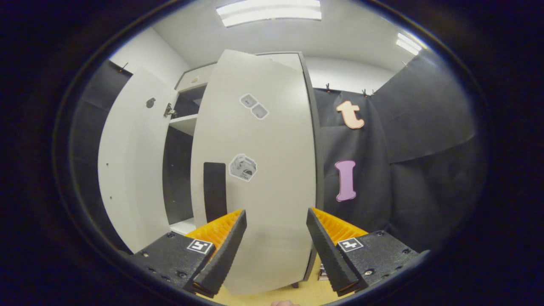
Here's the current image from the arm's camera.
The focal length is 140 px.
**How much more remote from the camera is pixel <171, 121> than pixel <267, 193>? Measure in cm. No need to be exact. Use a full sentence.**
The depth of pixel <171, 121> exceeds that of pixel <267, 193> by 11 centimeters.

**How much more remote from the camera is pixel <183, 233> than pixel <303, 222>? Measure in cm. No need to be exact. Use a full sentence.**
The depth of pixel <183, 233> exceeds that of pixel <303, 222> by 6 centimeters.

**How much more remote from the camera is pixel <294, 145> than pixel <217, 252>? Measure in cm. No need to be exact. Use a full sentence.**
The depth of pixel <294, 145> exceeds that of pixel <217, 252> by 23 centimeters.

